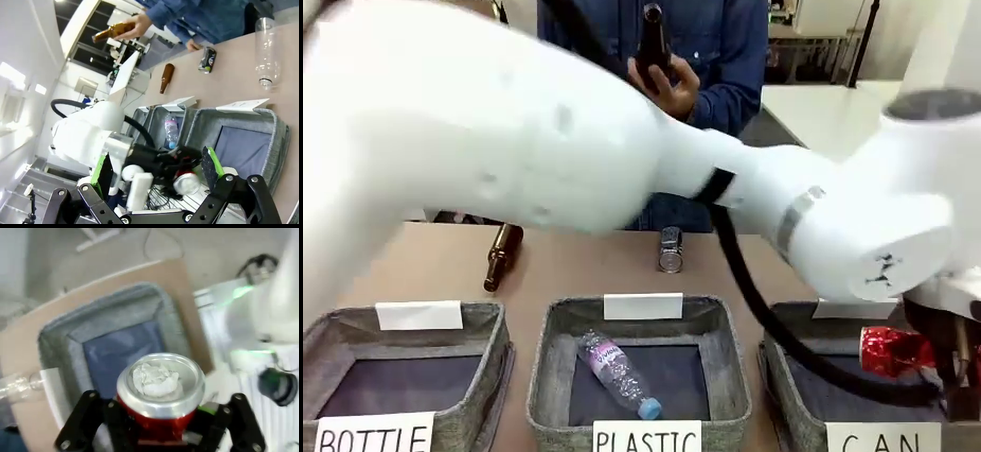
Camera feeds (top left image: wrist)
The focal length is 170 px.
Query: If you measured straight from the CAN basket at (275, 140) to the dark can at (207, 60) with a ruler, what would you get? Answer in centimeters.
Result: 49.7cm
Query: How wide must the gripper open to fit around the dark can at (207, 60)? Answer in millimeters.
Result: 55mm
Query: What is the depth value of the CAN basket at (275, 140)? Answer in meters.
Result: 0.275m
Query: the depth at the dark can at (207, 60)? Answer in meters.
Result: 0.680m
